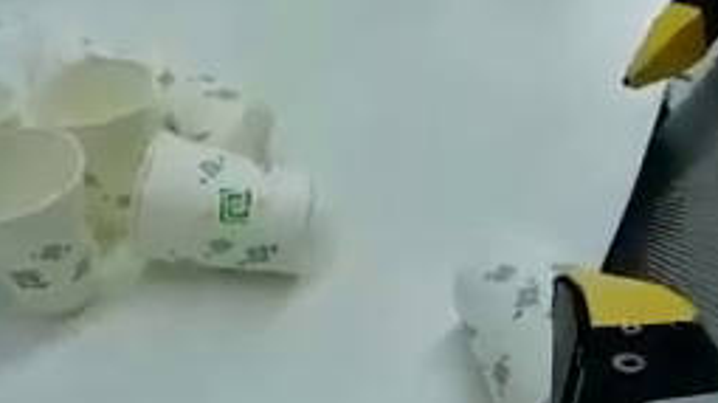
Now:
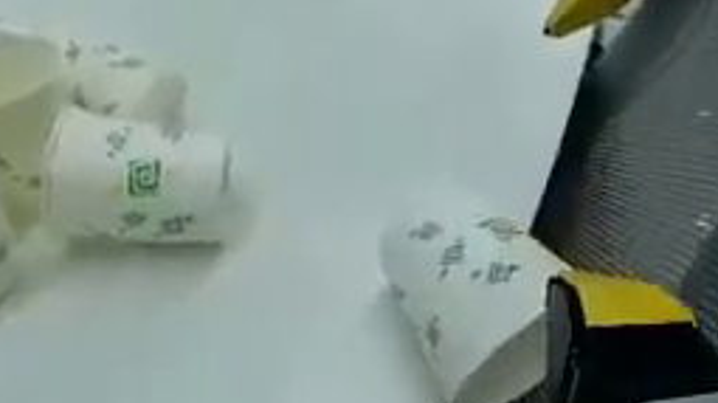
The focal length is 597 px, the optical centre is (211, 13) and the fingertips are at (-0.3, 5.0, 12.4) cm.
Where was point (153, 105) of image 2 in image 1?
[244, 137]
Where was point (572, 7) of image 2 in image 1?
[652, 58]
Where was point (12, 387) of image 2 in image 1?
[83, 398]
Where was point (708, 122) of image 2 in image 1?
out of view
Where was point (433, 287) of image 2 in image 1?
[506, 327]
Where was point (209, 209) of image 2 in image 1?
[292, 242]
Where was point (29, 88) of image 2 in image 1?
[125, 111]
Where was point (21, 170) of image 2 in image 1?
[110, 189]
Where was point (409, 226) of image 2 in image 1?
[485, 268]
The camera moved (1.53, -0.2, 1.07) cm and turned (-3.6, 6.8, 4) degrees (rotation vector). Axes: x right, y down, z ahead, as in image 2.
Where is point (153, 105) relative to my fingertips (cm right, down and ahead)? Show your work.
In image 1: (244, 137)
Lens distortion: small
Corrected for the turn = (244, 137) rotated by (3.6, -6.8, -4) degrees = (180, 98)
Disparity in x = 180 - 153 = 27 px
Pixels from centre = 180 - 211 = -31 px
Depth = (focal length × move right - pixels from centre × move ahead) / disparity = (597 × 1.53 - (-31) × 1.07) / 27 = (913.41 - (-33.17)) / 27 = 946.58 / 27 = 35.1 cm
Right of the camera = (x - centre x) × depth / focal length = (153 - 211) × 35.1 / 597 = -3.4 cm
Down from the camera = (y - centre y) × depth / focal length = (105 - 13) × 35.1 / 597 = 5.4 cm
From the fingertips = (right, down, depth) - fingertips = (-3.4, 5.4, 35.1) - (-0.3, 5.0, 12.4) = (-3.1, 0.4, 22.7) cm
Between the fingers? no
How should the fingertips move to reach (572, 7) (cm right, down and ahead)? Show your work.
In image 1: (652, 58)
Lens distortion: too large to triangulate
Depth by eye ≈ 23.3 cm
Right of the camera ≈ 16.2 cm
Down from the camera ≈ -0.3 cm
From the fingertips = (right, down, depth) - fingertips = (16.2, -0.3, 23.3) - (-0.3, 5.0, 12.4) = (16.5, -5.3, 10.9) cm
Between the fingers? no
